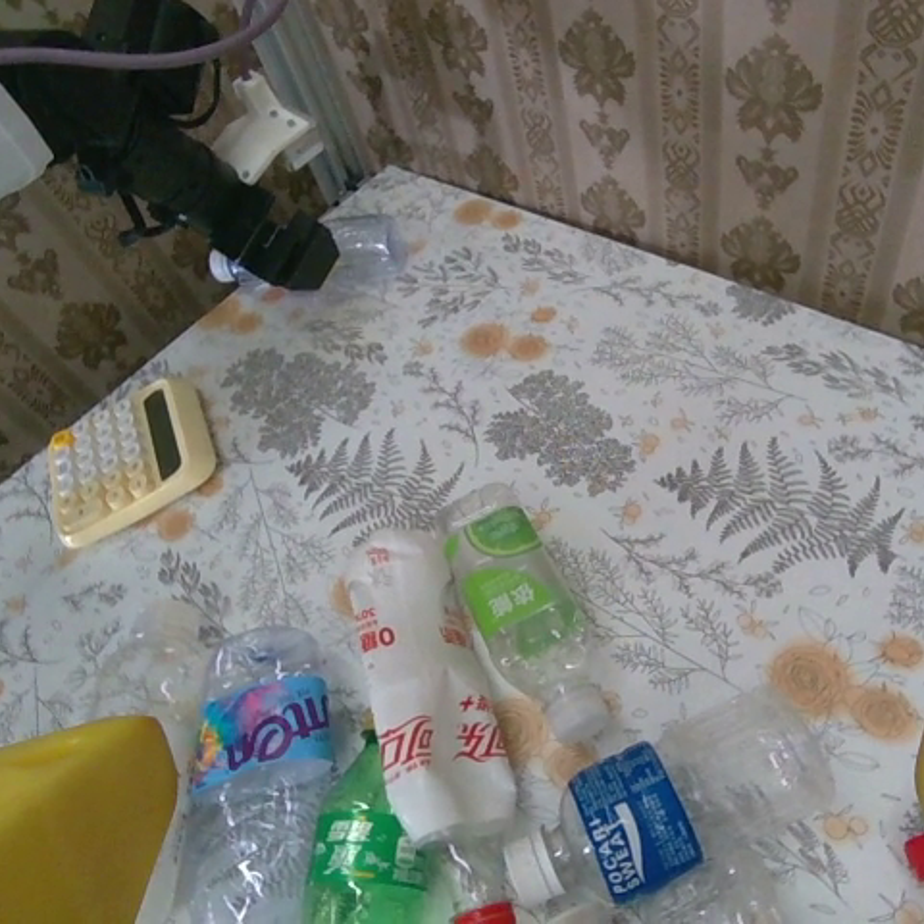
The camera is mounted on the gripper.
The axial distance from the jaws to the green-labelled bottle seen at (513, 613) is 27.9 centimeters.
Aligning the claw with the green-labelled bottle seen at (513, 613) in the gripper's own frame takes 1.2 centimeters to the left and 18.5 centimeters down.
